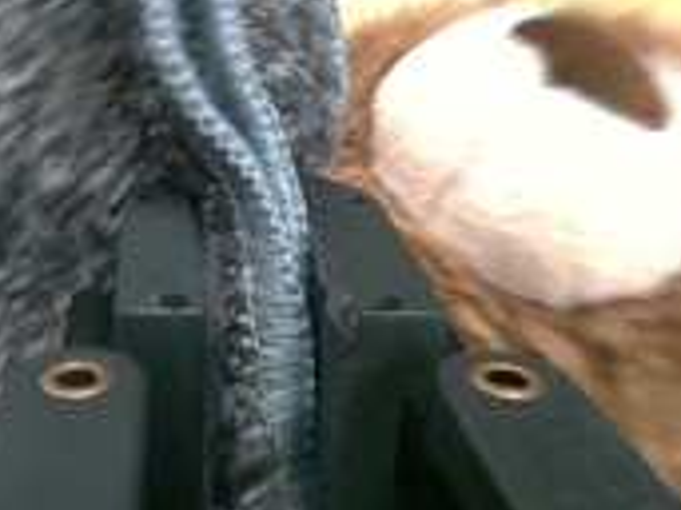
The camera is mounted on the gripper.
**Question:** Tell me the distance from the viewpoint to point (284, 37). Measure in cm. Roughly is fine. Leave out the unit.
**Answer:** 12

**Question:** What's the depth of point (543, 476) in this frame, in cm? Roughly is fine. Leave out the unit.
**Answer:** 7

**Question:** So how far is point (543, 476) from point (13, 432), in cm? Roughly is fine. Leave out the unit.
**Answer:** 4

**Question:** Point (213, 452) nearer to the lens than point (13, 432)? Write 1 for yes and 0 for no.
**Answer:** 0

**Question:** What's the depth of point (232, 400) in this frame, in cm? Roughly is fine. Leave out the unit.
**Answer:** 10

